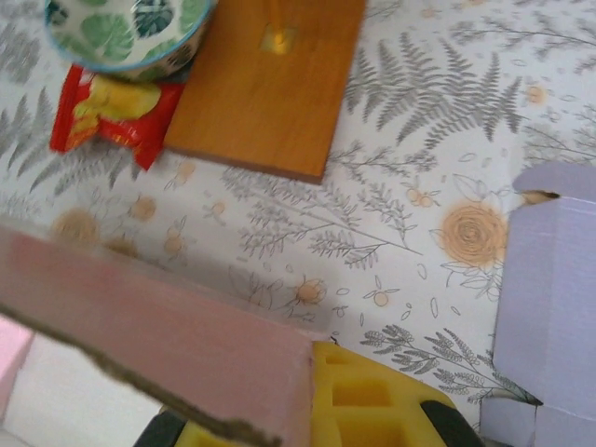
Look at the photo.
Looking through the camera, the spot at x=507, y=104 is about 0.27 m away.
Along the camera's viewing axis, the spot at x=35, y=81 is 0.31 m out.
From the lens, the spot at x=295, y=115 is about 0.26 m away.
From the camera's viewpoint, the farther of the spot at x=200, y=286 and the spot at x=492, y=55 is the spot at x=492, y=55.
From the viewpoint of this photo, the spot at x=535, y=236 is 0.24 m away.
The distance separating the spot at x=35, y=81 and the spot at x=200, y=286 is roughly 0.24 m.
Looking through the camera, the spot at x=274, y=104 is about 0.27 m away.
